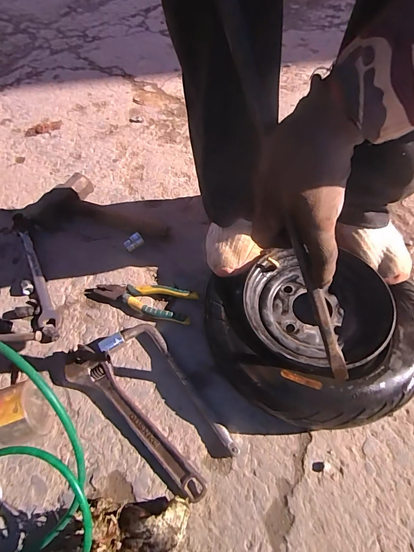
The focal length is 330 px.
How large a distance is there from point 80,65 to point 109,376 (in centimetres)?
109.0

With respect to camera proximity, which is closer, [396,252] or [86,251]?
[396,252]

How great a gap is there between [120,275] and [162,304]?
109 mm

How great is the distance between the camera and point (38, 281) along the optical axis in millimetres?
629

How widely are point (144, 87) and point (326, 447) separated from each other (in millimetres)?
1047

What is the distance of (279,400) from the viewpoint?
1.381 ft

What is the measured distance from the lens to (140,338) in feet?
1.841

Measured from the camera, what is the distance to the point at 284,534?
0.407 metres

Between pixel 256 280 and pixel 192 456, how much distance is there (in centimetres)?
27.9

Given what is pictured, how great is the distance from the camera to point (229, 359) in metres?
0.467

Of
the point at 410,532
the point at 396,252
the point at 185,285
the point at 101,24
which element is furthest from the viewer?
the point at 101,24

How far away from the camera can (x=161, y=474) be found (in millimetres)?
450

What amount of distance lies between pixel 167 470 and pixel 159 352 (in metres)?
0.169

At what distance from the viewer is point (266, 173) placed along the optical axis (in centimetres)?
26.3

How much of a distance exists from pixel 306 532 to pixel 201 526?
0.129 m

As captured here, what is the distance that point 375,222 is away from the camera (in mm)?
544

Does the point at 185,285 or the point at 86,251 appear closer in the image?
the point at 185,285

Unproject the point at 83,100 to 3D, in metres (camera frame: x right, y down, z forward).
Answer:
(-0.374, -0.529, 1.000)

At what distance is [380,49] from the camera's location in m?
0.215

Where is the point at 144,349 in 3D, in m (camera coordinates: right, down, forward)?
(-0.104, 0.122, 0.554)

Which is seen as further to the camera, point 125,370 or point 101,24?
point 101,24

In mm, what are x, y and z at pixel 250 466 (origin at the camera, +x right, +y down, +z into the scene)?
(59, 259, 450)

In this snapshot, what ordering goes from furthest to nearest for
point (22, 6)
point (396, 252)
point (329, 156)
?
point (22, 6) > point (396, 252) > point (329, 156)
